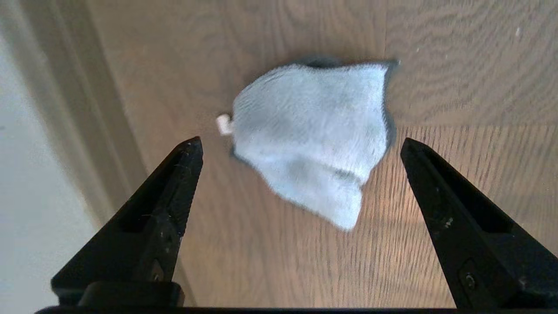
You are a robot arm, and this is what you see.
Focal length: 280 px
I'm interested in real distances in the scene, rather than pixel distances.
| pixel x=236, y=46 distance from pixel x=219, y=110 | 59 millimetres |
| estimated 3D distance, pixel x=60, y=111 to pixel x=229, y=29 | 150 millimetres |
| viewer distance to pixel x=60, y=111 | 226 millimetres |
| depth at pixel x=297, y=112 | 175 millimetres |
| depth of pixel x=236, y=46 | 225 millimetres |
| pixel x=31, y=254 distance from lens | 214 millimetres |
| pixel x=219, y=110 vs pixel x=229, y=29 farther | Pixel x=219, y=110 |
